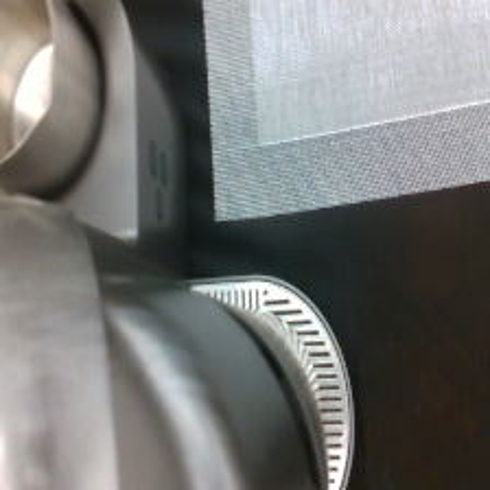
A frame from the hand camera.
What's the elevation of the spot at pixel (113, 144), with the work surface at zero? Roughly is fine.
about 13 cm

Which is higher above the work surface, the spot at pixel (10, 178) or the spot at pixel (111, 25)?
the spot at pixel (10, 178)

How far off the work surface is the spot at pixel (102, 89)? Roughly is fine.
about 13 cm

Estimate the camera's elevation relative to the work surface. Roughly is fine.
about 45 cm

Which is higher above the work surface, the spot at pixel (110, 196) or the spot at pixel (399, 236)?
the spot at pixel (110, 196)

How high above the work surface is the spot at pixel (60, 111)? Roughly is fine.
about 17 cm

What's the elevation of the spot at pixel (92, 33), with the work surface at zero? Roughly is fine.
about 13 cm

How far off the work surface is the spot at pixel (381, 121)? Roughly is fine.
about 0 cm

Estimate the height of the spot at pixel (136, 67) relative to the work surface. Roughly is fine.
about 13 cm

